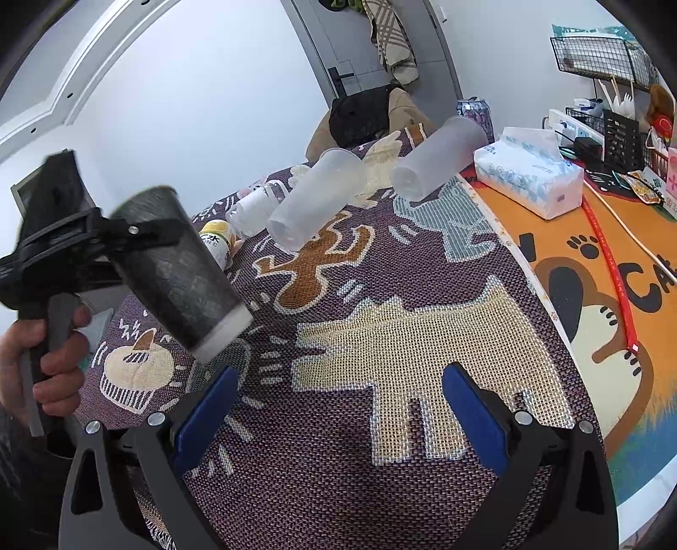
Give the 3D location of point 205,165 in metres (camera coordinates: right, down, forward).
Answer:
(-1.047, -0.981, 1.684)

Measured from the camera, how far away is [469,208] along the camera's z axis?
262mm

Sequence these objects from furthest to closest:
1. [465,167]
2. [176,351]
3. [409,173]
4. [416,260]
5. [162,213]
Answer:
1. [465,167]
2. [409,173]
3. [176,351]
4. [416,260]
5. [162,213]

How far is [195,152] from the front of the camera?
159.5cm

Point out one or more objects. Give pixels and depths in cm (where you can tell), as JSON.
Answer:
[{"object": "tissue pack", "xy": [529, 174], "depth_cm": 20.9}, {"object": "purple patterned cloth", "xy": [381, 423], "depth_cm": 13.9}, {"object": "orange mat", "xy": [564, 236]}]

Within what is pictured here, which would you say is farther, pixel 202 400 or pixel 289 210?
pixel 289 210

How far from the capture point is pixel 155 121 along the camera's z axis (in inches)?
53.33

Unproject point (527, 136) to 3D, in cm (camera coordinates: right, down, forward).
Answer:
(22.3, -18.0, 20.2)

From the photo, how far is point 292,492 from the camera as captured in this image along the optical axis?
0.122 meters

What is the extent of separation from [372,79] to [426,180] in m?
1.526

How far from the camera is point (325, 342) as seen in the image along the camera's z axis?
202 mm

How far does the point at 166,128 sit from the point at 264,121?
2.830 ft

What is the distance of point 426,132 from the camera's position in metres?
0.449

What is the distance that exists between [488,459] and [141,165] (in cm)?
262.8

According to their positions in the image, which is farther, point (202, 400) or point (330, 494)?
point (330, 494)

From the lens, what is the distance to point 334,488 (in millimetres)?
118

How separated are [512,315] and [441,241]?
113 mm

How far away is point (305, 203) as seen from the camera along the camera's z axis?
1.022 feet
